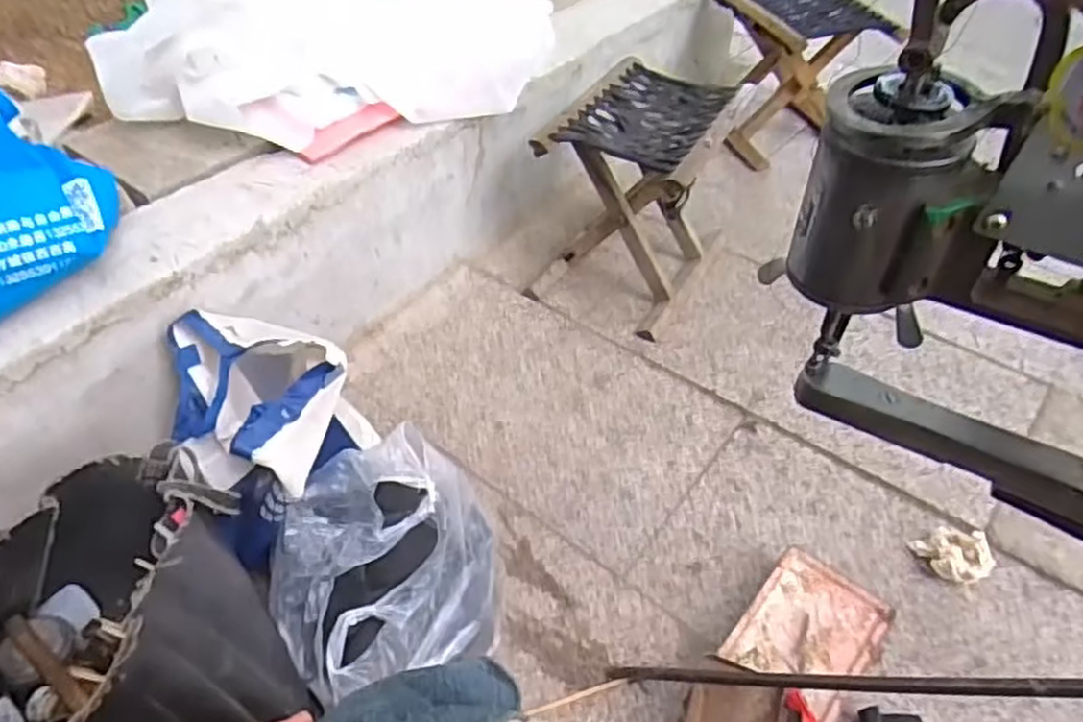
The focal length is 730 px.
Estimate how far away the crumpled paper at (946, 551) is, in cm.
81.7
